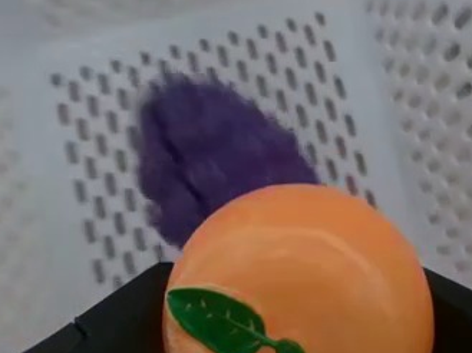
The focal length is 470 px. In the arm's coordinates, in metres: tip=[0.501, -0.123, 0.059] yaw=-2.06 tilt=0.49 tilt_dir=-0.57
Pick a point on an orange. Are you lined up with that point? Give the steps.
Orange: at (296, 250)
Going straight down, the gripper lands at: (299, 290)
Gap right in the picture ≈ -0.005 m
Gap up in the picture ≈ 0.007 m
Picture right, in the arm's axes = (cos(yaw), sin(yaw)) = (cos(-2.06), sin(-2.06)) = (-0.470, -0.883)
Picture up, in the arm's axes = (-sin(yaw), cos(yaw)) = (0.883, -0.470)
Move = gap right × picture right + gap up × picture up = -0.005 × (-0.470, -0.883) + 0.007 × (0.883, -0.470) = (0.009, 0.001) m
Target = tip + move = (0.501, -0.123) + (0.009, 0.001) = (0.510, -0.122) m
Length of the move = √(0.009² + 0.001²) = 0.009 m
Lined up (within 0.02 m)? 0.009 < 0.02, so yes
